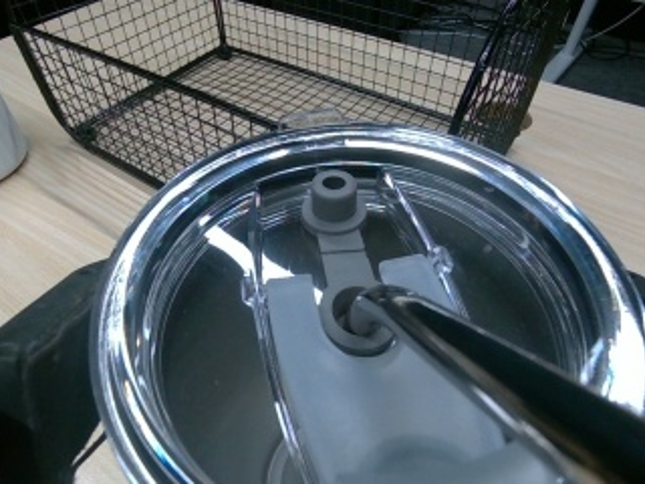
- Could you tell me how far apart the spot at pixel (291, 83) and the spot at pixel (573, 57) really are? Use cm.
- 172.5cm.
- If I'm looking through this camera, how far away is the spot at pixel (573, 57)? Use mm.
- 1723mm.
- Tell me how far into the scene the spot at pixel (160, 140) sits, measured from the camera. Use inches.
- 14.6in.
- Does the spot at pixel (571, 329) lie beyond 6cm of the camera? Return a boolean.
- True
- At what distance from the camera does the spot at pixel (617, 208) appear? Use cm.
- 32.1cm.
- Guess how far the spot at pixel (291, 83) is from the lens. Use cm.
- 43.4cm.
